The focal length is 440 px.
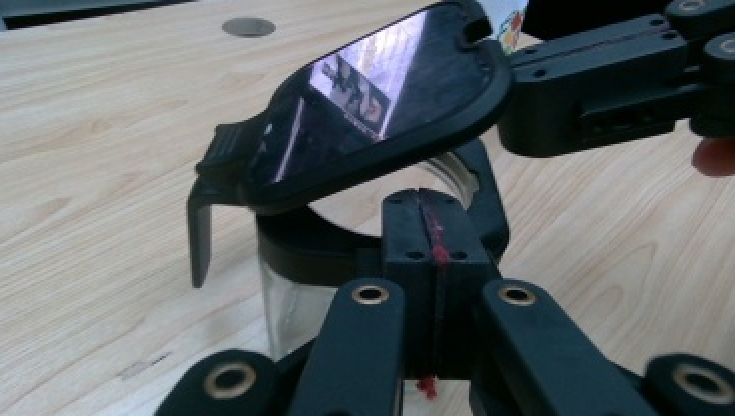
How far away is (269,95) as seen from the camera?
1.070ft

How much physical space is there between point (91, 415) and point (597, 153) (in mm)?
328

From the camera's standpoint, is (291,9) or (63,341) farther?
(291,9)

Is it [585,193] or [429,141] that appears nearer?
[429,141]

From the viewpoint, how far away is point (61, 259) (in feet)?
0.661

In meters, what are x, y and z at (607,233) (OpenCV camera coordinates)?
(0.140, 0.014, 0.249)

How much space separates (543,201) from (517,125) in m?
0.178

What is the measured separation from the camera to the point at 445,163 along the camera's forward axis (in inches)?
5.97

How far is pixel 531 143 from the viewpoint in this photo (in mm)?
105

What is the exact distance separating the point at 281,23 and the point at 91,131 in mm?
226

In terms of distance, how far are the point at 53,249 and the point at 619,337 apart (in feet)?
0.877

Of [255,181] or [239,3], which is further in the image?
[239,3]

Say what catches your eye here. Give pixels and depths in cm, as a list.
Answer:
- hinged black lid (381,103): 10.6 cm

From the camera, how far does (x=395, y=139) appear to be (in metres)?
0.098

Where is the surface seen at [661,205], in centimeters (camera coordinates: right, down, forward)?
(18.9, -0.2, 27.4)

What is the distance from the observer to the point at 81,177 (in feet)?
0.793

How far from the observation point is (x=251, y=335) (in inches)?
7.20

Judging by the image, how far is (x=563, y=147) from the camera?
104mm
